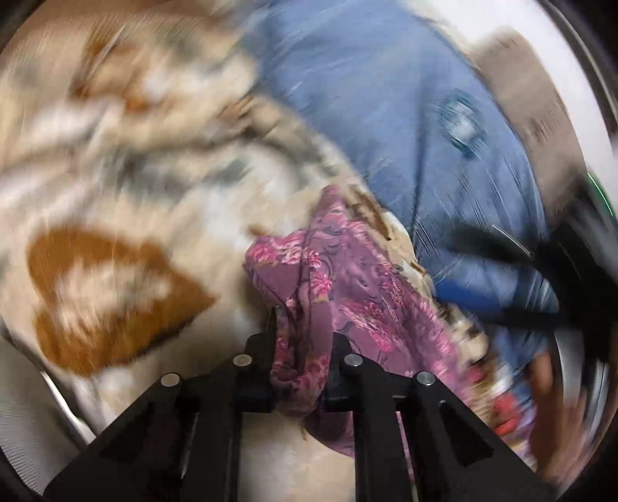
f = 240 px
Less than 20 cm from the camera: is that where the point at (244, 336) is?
yes
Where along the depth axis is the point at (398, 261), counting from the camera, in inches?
Looks like 15.1 in.
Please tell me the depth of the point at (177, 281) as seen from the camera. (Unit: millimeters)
Estimated at 145 mm.
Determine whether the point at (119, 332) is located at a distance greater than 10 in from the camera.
no
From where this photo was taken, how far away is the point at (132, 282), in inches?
4.9 in from the camera.
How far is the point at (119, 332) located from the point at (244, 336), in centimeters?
Around 8.7 cm.
